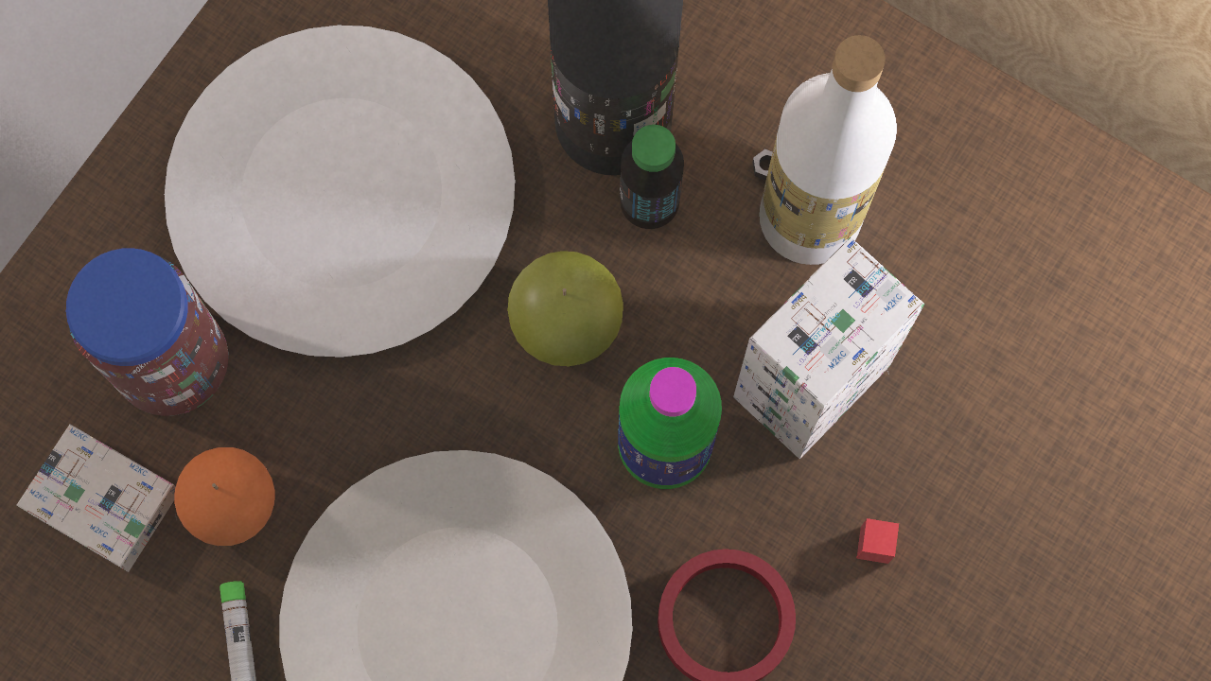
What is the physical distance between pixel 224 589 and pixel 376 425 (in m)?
0.16

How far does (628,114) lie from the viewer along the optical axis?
1412 mm

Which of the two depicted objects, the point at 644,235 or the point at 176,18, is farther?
the point at 176,18

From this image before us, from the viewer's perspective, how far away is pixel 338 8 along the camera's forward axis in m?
1.56

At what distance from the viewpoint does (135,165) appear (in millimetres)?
1531

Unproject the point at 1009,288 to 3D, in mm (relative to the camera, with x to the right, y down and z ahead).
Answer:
(297, -38, 1508)

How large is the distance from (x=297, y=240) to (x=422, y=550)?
0.821ft

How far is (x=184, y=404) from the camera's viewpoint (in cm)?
145.6

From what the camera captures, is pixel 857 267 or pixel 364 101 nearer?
pixel 857 267

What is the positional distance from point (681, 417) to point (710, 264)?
0.684 ft

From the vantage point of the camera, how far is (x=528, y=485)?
1.45 meters

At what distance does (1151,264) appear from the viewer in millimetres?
1513

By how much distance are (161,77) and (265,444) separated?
11.70 inches

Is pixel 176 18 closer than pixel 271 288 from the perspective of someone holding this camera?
No

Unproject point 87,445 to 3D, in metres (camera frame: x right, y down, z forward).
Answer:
(-0.366, 0.074, 1.450)

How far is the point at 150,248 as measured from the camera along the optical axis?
1.51 metres

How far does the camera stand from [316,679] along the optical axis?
4.653ft
